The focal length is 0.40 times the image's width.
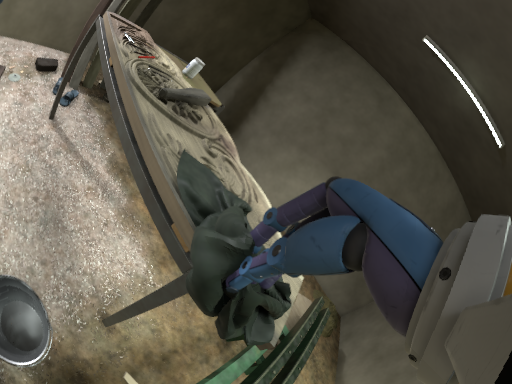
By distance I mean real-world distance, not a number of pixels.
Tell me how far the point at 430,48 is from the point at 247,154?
114.62 inches

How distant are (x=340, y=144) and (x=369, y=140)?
440mm

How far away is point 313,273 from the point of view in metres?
0.10

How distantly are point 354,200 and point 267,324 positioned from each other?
307 mm

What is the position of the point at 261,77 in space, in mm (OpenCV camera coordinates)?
(93, -1927, 3088)

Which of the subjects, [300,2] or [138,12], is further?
[300,2]

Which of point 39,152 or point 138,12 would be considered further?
point 138,12

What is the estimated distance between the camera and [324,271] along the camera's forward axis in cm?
9.0

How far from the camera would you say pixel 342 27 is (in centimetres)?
219.5

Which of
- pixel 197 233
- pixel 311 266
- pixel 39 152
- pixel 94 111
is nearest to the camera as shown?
pixel 311 266

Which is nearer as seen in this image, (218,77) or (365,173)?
(365,173)

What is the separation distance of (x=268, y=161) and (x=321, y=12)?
2.68 m

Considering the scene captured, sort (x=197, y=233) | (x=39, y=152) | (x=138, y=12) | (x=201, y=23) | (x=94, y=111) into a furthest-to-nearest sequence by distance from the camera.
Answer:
(x=201, y=23) → (x=138, y=12) → (x=94, y=111) → (x=39, y=152) → (x=197, y=233)

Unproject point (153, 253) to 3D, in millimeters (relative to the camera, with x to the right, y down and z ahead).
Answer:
(-623, 374, 1104)

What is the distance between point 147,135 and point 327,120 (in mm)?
2852

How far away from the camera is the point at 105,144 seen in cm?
121.6

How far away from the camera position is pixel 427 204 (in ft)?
7.38

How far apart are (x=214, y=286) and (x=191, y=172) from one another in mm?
326

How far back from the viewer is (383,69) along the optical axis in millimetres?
2184

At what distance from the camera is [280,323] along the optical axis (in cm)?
35.3

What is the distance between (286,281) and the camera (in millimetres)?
482

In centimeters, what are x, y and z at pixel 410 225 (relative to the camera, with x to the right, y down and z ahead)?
(5.9, 1.3, 6.2)

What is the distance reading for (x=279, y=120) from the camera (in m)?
3.03
